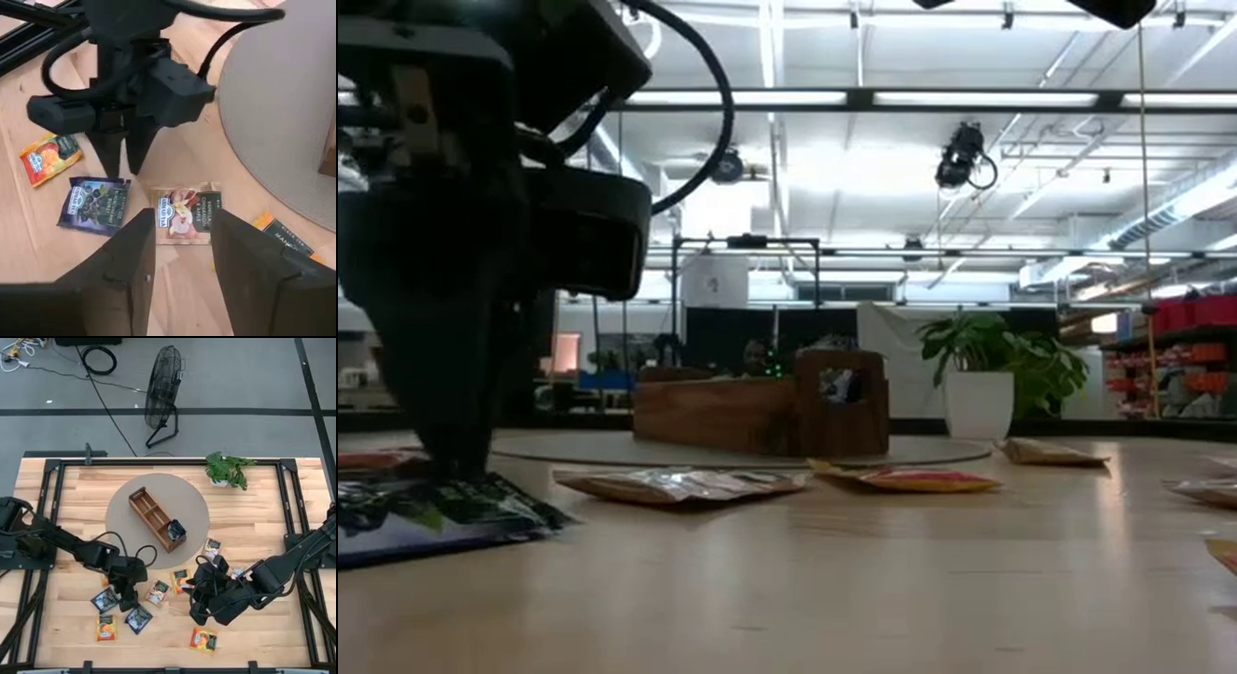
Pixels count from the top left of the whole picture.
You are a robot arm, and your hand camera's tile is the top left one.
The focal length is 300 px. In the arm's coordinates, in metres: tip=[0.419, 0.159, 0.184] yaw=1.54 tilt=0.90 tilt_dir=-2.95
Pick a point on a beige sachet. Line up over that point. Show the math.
Beige sachet: pixel (186, 214)
Spot straight below the gripper: (225, 291)
Gap right in the picture ≈ -0.032 m
Gap up in the picture ≈ 0.075 m
Picture right, in the arm's axes = (cos(yaw), sin(yaw)) = (cos(1.54), sin(1.54)) = (0.031, 1.000)
Picture up, in the arm's axes = (-sin(yaw), cos(yaw)) = (-1.000, 0.031)
Move = gap right * picture right + gap up * picture up = -0.032 * (0.031, 1.000) + 0.075 * (-1.000, 0.031) = (-0.076, -0.030) m
Goal = tip + move = (0.419, 0.159) + (-0.076, -0.030) = (0.343, 0.129) m
Length of the move = sqrt((-0.076)^2 + (-0.030)^2) = 0.082 m
Lined up already (within 0.02 m)? 0.082 >= 0.02, so no
